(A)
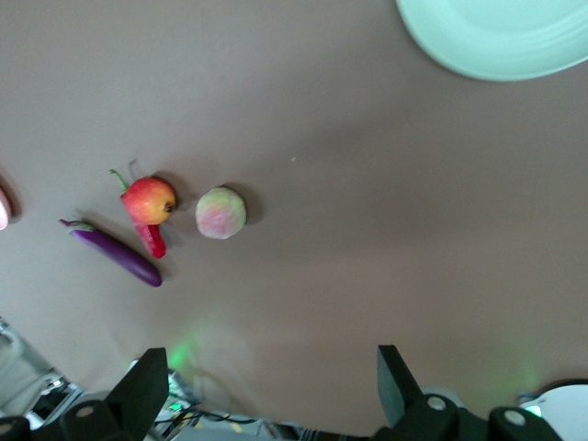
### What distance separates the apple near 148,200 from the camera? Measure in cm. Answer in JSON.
{"result_cm": 55.8}

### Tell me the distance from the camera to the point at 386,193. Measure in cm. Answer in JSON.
{"result_cm": 46.9}

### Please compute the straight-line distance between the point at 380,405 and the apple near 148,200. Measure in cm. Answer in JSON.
{"result_cm": 61.9}

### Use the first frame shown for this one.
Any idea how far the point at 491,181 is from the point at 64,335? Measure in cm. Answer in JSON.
{"result_cm": 134.0}

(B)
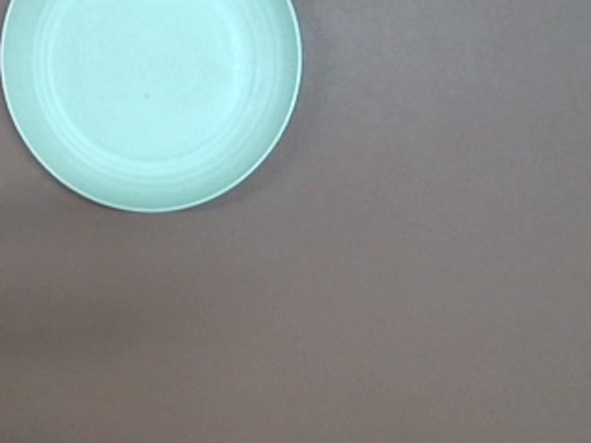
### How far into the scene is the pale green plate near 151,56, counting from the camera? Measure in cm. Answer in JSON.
{"result_cm": 53.8}

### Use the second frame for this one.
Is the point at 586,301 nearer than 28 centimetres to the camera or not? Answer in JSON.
{"result": false}

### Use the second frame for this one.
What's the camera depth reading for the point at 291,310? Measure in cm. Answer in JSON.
{"result_cm": 58.8}

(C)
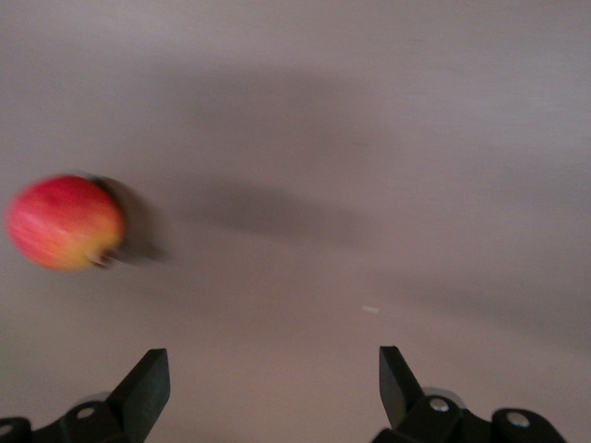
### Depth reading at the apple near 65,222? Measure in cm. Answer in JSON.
{"result_cm": 26.7}

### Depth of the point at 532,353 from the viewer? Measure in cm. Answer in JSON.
{"result_cm": 29.2}

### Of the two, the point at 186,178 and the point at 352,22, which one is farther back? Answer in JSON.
{"result": "point at 186,178"}

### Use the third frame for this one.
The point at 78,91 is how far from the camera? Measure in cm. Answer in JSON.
{"result_cm": 29.3}

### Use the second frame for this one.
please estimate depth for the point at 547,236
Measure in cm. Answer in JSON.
{"result_cm": 60.4}

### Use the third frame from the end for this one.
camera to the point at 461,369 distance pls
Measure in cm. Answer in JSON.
{"result_cm": 59.9}

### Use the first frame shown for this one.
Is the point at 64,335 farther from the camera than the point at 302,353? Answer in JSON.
{"result": true}

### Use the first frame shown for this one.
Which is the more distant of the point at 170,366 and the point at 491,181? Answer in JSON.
{"result": "point at 170,366"}

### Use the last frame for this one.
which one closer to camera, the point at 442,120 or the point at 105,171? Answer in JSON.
{"result": "point at 442,120"}

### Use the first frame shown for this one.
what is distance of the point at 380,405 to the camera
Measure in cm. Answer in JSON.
{"result_cm": 74.7}

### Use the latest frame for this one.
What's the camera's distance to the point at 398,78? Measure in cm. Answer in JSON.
{"result_cm": 24.4}

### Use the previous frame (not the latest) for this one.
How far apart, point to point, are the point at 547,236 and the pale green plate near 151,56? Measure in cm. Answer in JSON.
{"result_cm": 34.2}

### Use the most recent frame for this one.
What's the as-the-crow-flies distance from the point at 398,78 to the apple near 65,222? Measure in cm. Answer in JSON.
{"result_cm": 26.4}

